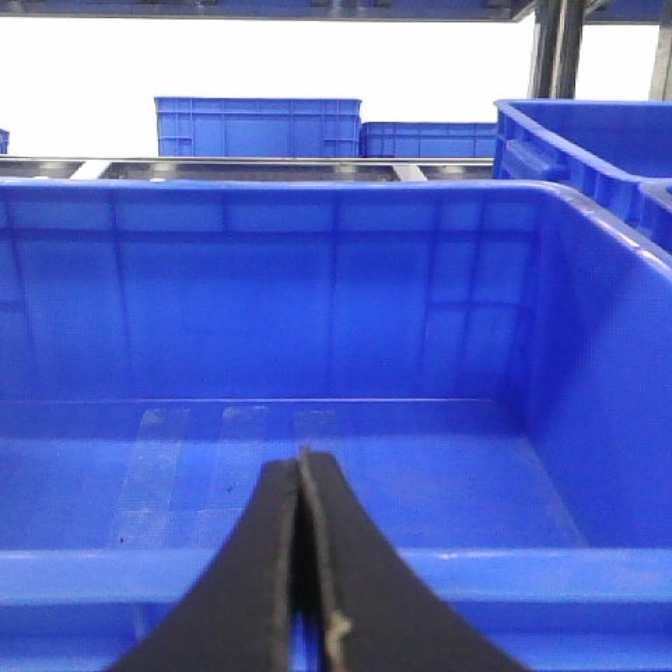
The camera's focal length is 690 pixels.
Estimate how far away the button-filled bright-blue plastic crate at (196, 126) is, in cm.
141.1
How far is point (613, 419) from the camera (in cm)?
34.8
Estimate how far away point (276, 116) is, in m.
1.41
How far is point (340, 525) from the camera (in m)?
0.09
